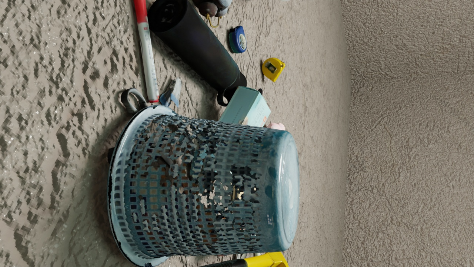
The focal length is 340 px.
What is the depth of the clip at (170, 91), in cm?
53.2
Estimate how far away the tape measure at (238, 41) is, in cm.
75.3
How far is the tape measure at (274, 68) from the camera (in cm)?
92.5
